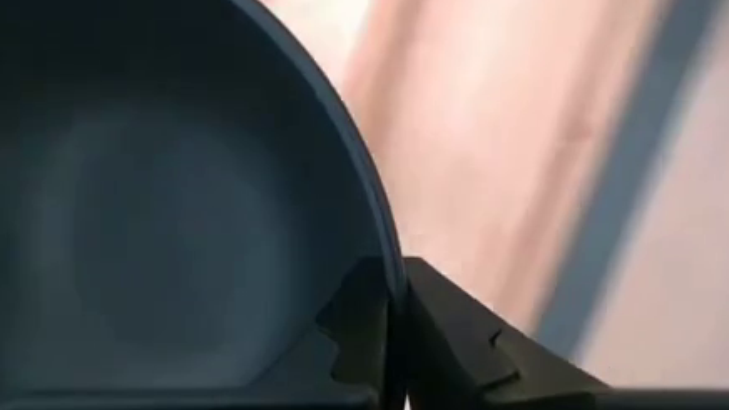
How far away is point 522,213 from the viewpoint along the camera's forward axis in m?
0.243

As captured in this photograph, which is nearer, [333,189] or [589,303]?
[333,189]

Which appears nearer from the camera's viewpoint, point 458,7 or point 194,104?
point 194,104

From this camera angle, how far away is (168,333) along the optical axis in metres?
0.142

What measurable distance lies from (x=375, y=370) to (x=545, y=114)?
0.199 metres

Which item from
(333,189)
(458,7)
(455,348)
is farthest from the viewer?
(458,7)

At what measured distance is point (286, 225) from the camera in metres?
0.133

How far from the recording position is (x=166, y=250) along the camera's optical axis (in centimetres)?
14.0

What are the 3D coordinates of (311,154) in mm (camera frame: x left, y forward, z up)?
(12, 121, 11)

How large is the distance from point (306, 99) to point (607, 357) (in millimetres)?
209

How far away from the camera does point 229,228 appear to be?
0.454 feet

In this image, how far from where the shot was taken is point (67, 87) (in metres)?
0.129

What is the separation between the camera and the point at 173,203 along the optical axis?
0.138m

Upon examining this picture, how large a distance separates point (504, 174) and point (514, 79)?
0.042 meters

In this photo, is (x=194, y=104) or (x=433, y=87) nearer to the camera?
(x=194, y=104)

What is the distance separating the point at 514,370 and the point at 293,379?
2.6 centimetres

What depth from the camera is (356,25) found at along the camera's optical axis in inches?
9.12

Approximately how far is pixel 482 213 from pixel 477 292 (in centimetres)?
3.6

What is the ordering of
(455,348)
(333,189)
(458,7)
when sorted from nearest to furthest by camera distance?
1. (455,348)
2. (333,189)
3. (458,7)

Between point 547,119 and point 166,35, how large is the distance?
6.81 inches

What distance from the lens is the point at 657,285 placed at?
248 mm

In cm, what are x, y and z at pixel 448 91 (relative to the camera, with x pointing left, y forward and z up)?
(-3.6, 23.6, 5.0)

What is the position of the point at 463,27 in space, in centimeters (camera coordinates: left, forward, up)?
(-4.3, 23.3, 7.6)
